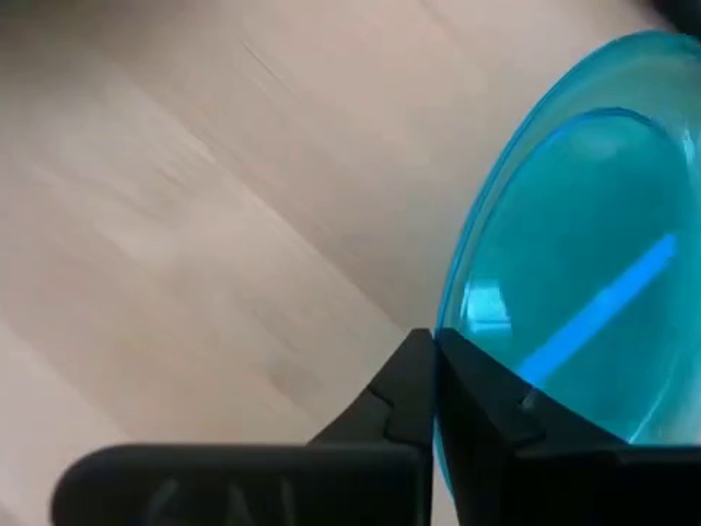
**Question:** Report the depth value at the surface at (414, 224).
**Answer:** 17.7 cm

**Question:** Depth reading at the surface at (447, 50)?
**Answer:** 17.8 cm

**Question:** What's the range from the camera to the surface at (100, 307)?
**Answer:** 17.5 cm

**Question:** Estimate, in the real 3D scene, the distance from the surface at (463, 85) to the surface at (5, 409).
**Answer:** 20.4 cm

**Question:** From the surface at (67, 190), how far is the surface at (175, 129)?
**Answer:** 4.4 cm

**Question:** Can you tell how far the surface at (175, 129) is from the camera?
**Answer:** 17.6 cm

